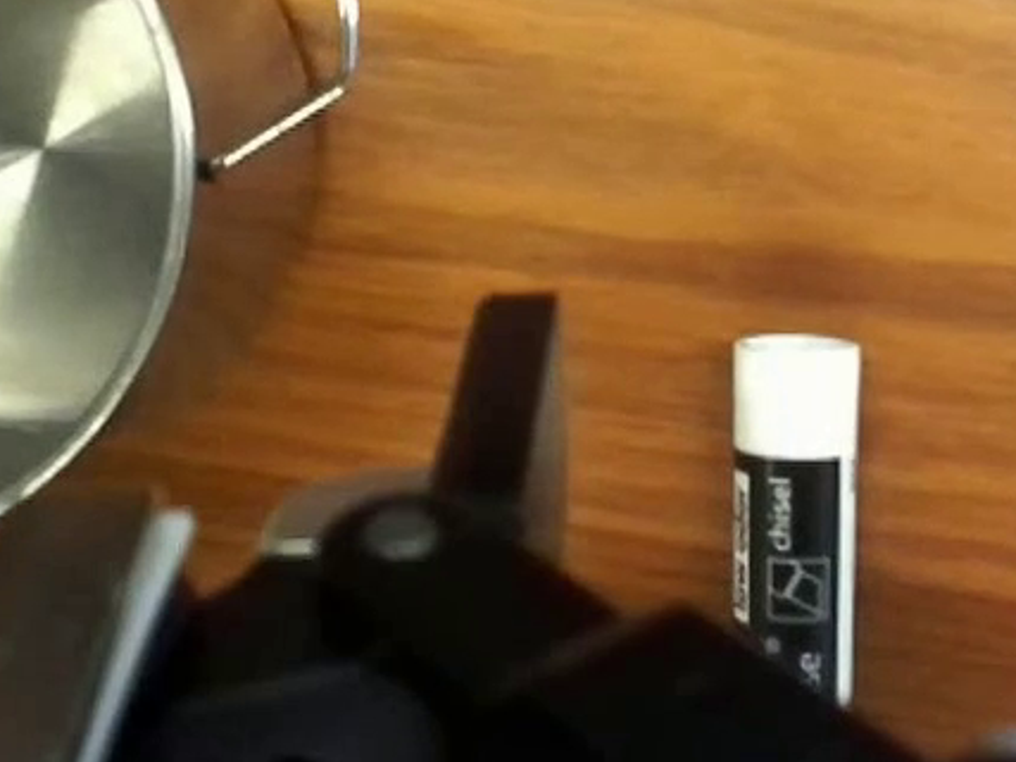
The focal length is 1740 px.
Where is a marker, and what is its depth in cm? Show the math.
Position in the image: (788, 365)
Opposite edges: (734, 518), (853, 519)
Apparent span = √((853 − 734)² + (519 − 518)²) = 119 px
Real span ≈ 1.8 cm
Depth = focal length × real span / apparent span = 1740 × 1.8 / 119 = 26.3 cm
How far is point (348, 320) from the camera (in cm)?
27.9
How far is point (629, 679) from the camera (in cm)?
9.2
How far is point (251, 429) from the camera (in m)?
0.281
